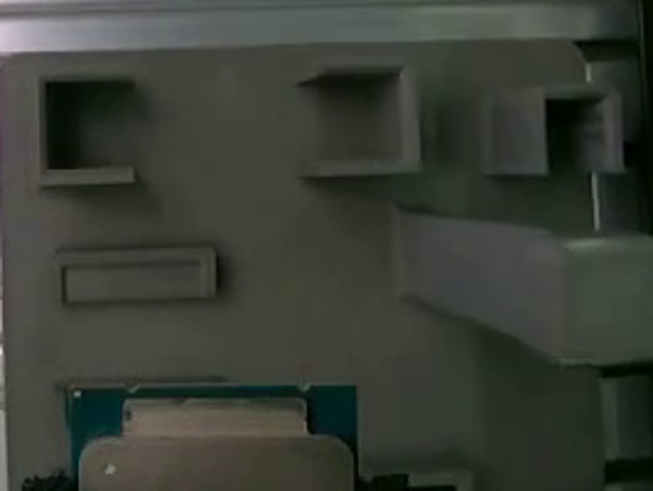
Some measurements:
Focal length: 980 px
Find the distance between pixel [369, 214] and the camera. Measure in centimetres. No need to be exact. Tell me briefly. 36 cm.
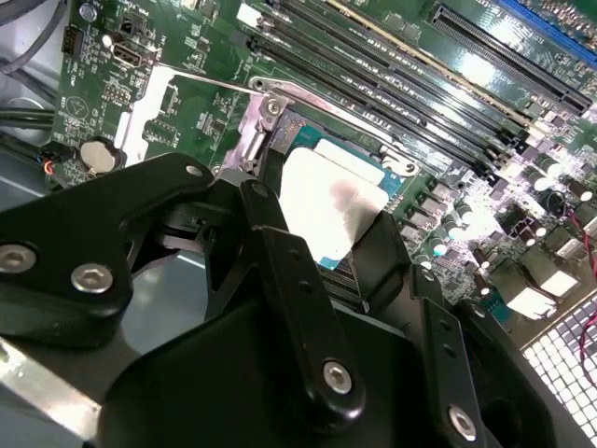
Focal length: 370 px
Find the distance between pixel [575, 91] and the camera. Measure in centimetres. No need to be exact. Tell me briefly. 17 cm.
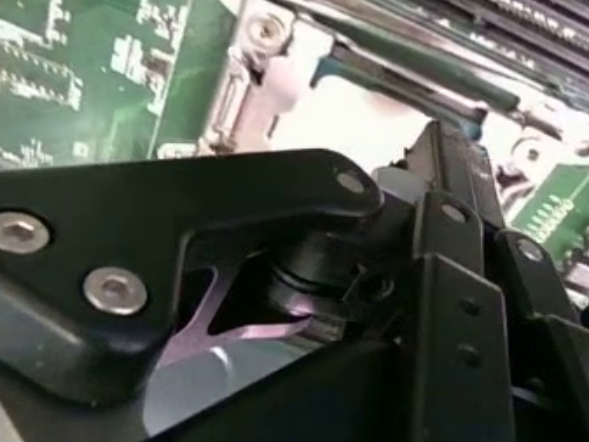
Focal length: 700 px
Find the distance between pixel [420, 348] and the camera. Measure in centimetres. No need to be exact. Tell me briefly. 8 cm.
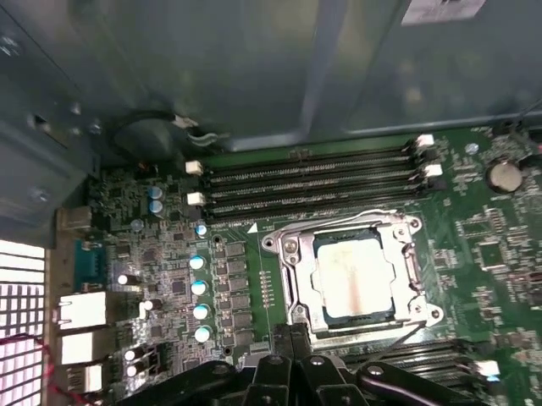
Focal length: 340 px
Find the distance between pixel [170, 388] and the camera. Measure in centimetres. No need to be exact. Tell me briefly. 10 cm.
